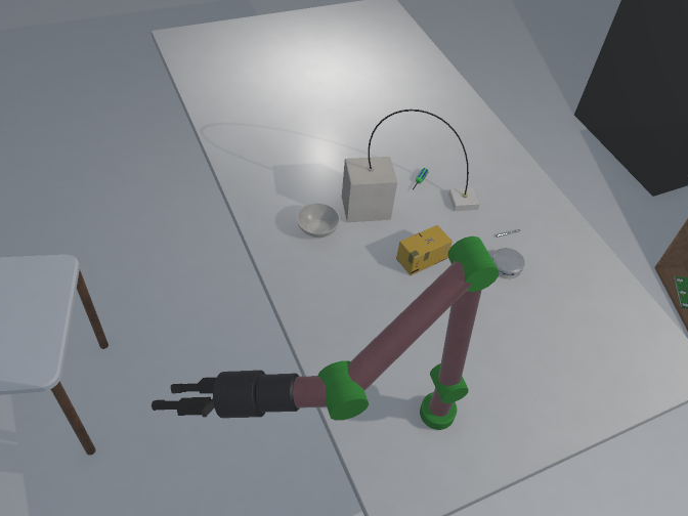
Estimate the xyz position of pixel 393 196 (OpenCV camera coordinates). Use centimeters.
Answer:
(13.4, -16.7, 178.0)

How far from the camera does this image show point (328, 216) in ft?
5.989

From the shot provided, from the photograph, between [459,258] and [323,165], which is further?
[323,165]

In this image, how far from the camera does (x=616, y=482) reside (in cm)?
211.3

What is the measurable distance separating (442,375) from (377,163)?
68.1cm

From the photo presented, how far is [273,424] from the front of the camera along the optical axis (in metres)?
2.176

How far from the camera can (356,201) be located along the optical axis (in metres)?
1.774

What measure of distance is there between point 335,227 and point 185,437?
0.884 m

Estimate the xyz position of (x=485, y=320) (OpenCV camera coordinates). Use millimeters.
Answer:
(357, 159, 1654)

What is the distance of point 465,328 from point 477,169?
96.3cm

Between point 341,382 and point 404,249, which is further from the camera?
point 404,249

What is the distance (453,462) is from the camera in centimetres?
141.2

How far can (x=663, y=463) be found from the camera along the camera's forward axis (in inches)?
85.23

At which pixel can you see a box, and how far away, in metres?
(423, 250), 1.694 metres

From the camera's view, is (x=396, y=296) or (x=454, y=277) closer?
(x=454, y=277)

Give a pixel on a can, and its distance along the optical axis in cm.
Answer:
[509,262], 173.7 cm

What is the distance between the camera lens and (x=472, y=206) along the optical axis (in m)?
1.887

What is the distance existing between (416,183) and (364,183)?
0.263 metres

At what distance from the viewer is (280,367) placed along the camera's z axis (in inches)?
91.05

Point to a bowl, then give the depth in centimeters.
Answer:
(317,219), 183.0 centimeters
